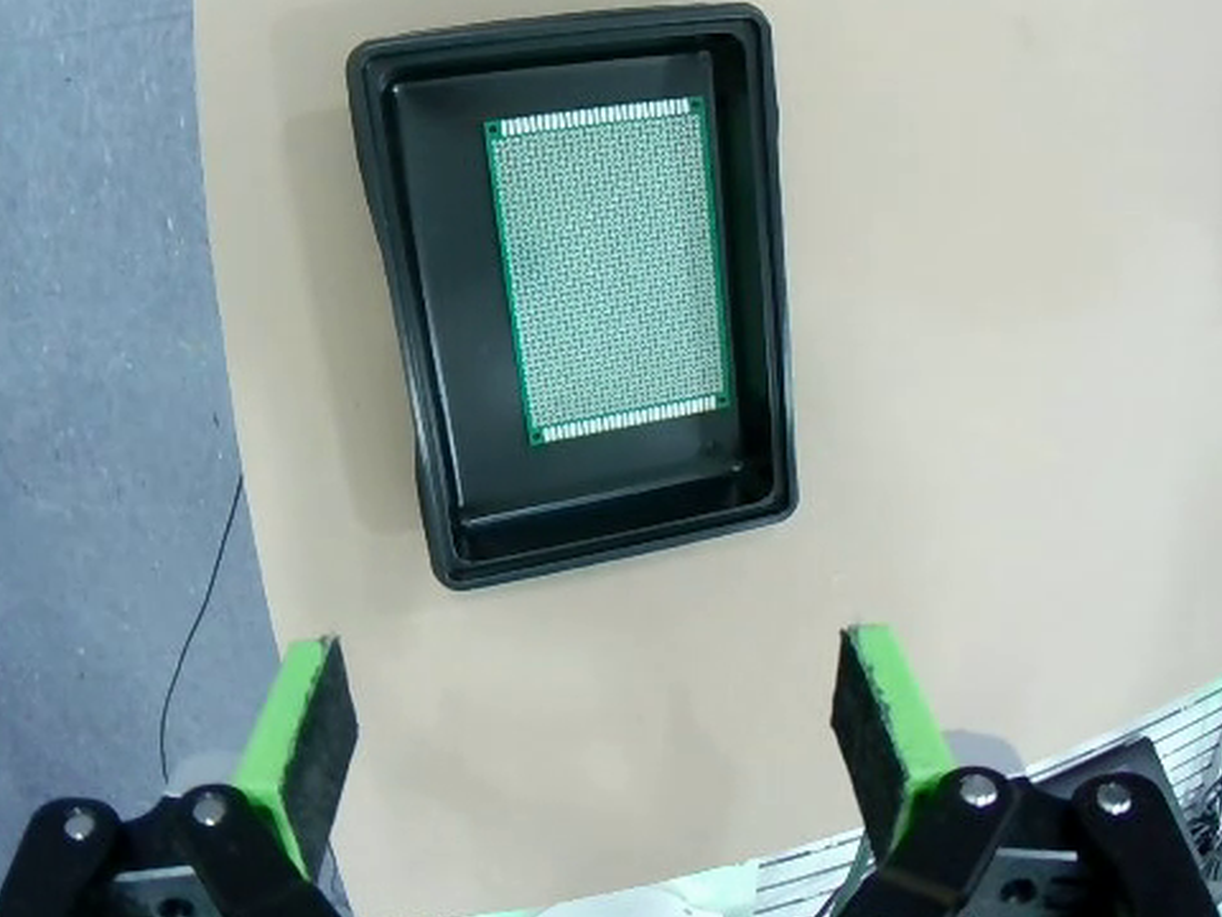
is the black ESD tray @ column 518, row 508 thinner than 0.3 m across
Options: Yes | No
Yes
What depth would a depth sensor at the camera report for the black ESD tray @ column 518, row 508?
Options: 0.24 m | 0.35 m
0.35 m
